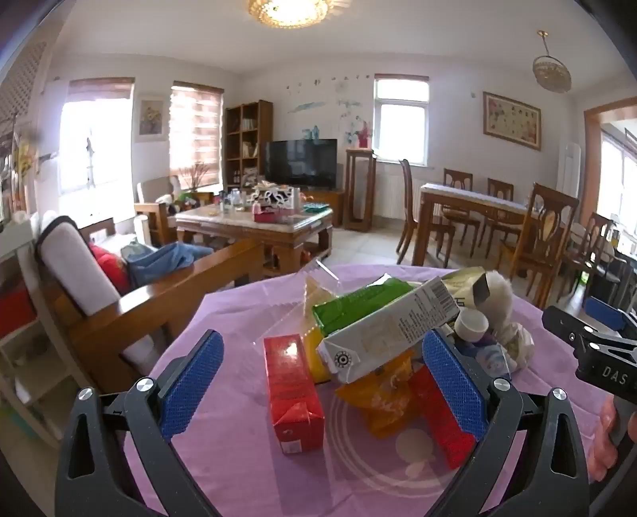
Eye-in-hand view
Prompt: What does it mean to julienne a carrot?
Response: Cut it into thin strips

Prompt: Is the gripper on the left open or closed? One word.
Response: Open

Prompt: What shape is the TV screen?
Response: Rectangular

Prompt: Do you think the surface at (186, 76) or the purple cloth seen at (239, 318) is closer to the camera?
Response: purple cloth seen at (239, 318)

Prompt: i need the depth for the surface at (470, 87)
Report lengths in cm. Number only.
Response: 212.3

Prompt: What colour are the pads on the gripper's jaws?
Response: Blue

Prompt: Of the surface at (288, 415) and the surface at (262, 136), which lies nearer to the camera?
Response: surface at (288, 415)

